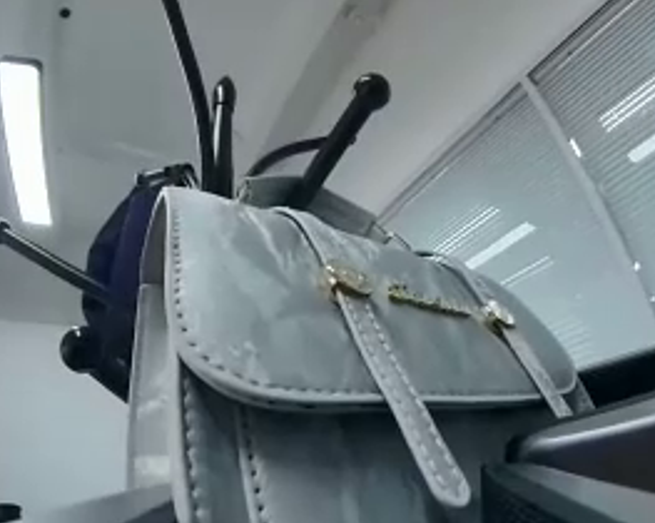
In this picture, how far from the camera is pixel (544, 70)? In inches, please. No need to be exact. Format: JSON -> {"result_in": 43}
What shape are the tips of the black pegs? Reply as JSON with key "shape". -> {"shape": "round"}
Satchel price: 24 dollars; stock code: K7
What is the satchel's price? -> 24 dollars
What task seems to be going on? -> No clear task; nothing is being handled
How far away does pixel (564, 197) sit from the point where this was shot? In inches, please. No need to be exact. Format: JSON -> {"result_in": 40}
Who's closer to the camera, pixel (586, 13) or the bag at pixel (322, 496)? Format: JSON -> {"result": "bag at pixel (322, 496)"}
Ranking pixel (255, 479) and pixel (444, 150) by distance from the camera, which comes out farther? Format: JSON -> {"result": "pixel (444, 150)"}
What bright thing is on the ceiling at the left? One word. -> Light
